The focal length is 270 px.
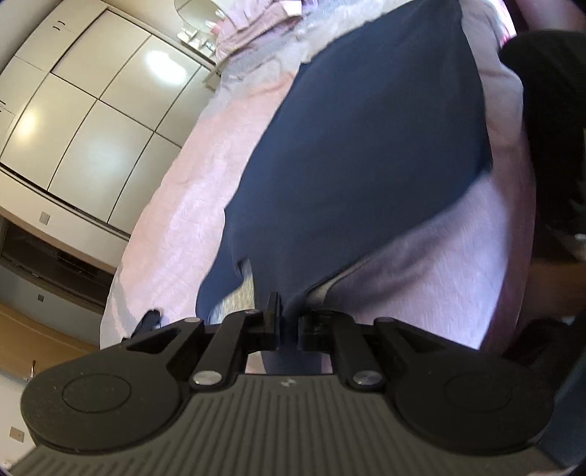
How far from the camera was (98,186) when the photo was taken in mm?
1757

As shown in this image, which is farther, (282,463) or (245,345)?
(245,345)

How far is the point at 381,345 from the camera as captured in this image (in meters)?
0.082

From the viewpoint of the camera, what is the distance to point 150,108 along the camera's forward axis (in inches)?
75.28

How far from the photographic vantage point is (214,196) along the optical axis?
0.550 metres

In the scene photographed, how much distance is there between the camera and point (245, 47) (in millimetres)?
1094

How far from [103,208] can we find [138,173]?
416 millimetres

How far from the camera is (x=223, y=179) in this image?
0.557 meters

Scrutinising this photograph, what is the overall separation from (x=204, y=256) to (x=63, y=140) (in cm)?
205.1

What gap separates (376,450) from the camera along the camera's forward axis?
38 mm

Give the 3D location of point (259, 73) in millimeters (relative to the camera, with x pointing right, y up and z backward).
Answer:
(-98, 561, -825)

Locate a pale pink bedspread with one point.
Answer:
(182,227)

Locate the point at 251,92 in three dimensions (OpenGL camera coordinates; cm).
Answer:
(-11.3, 44.2, -75.9)

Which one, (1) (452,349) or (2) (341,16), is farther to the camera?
(2) (341,16)

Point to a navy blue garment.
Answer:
(366, 154)

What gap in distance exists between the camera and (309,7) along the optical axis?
2.485 feet

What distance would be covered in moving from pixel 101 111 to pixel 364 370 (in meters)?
2.450

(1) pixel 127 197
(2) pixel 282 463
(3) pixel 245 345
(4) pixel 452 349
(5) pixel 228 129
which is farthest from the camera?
(1) pixel 127 197

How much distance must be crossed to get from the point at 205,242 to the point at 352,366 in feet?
1.490
